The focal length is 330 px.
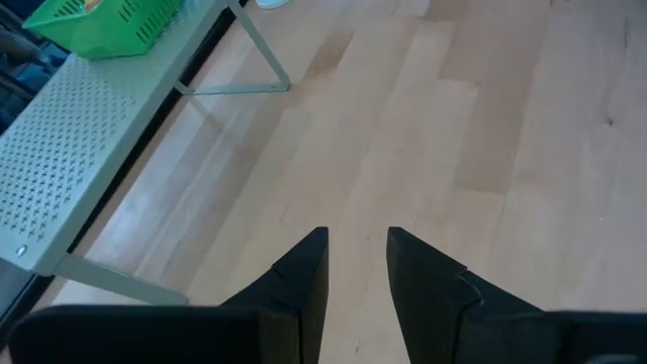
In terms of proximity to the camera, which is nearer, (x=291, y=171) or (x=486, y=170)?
(x=486, y=170)

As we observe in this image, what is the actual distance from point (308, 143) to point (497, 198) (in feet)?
0.705

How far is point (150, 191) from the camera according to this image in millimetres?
469

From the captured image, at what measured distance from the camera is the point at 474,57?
367 mm

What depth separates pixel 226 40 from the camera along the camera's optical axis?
0.605 m

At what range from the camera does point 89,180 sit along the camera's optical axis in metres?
0.253

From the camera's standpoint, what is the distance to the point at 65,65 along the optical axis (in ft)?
1.332

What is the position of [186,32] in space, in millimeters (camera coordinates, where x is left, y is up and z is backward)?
(138, 150, -319)

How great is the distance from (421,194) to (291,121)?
201mm

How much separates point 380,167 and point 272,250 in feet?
0.467

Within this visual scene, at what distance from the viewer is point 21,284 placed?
1.475 feet

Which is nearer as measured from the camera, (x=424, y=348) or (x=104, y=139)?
(x=424, y=348)

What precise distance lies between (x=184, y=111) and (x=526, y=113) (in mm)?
486

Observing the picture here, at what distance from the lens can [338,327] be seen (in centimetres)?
27.9

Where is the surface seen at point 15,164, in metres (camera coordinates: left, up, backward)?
(0.306, 0.021, -0.319)

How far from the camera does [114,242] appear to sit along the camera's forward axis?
17.51 inches

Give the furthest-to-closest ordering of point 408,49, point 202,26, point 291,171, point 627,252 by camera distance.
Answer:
1. point 408,49
2. point 291,171
3. point 202,26
4. point 627,252
